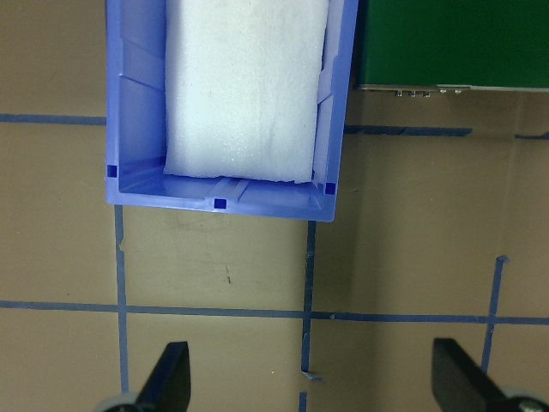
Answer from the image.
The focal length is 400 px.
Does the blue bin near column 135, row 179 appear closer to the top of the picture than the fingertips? Yes.
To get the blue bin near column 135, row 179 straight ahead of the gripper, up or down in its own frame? Up.
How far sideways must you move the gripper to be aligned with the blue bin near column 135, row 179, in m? Left 0.15m.
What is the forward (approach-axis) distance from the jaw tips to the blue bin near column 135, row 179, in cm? Approximately 23cm.
